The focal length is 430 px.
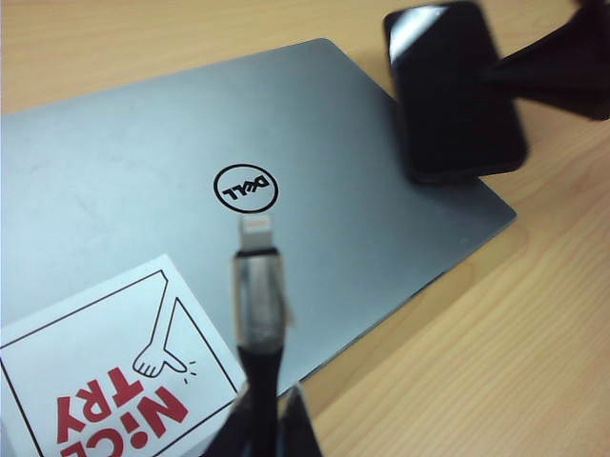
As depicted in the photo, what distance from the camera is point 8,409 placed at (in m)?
0.175

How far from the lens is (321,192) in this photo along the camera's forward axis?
28.3 centimetres

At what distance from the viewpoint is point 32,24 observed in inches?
13.54

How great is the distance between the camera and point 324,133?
1.040ft

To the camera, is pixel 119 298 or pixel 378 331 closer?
pixel 119 298

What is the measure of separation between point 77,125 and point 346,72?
8.29 inches

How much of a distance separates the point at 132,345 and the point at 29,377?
4.2cm

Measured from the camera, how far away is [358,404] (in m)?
0.229

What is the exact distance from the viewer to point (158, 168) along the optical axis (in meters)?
0.263

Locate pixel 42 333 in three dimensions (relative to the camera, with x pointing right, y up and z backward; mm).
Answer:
(-121, -47, -195)

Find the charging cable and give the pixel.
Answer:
(257, 314)

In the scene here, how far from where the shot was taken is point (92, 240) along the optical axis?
0.744 ft

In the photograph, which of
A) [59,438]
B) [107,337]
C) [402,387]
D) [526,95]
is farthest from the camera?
[526,95]

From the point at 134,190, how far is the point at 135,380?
0.109 metres

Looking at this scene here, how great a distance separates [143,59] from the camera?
1.145 ft

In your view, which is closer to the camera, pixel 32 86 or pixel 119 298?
pixel 119 298

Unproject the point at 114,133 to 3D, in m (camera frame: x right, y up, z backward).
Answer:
(-0.123, 0.060, -0.270)

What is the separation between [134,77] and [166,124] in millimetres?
79
